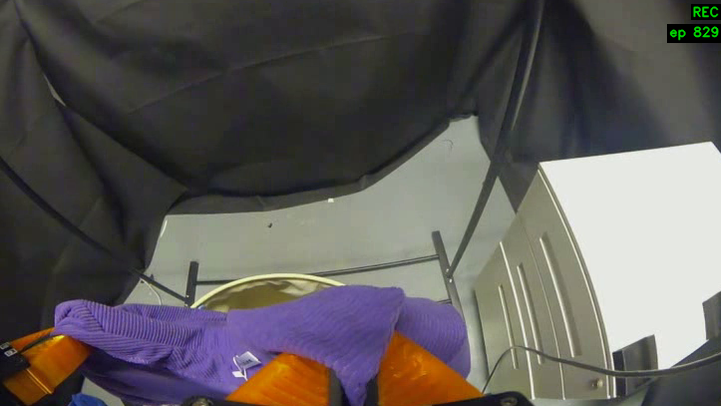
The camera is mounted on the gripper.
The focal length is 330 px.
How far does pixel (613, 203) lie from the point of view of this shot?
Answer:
Estimated at 32cm.
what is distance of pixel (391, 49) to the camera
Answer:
Its depth is about 78cm.
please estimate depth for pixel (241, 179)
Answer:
Somewhere near 98cm.
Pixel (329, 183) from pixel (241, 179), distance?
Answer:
Approximately 29cm.
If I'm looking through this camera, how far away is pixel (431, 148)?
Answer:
Roughly 109cm.
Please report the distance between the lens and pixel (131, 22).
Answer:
About 54cm from the camera.
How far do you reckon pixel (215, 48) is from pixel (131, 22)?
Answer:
Around 28cm.
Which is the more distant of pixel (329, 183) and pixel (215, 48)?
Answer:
Pixel (329, 183) is deeper.
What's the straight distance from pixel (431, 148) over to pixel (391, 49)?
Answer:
It comes to 43cm.
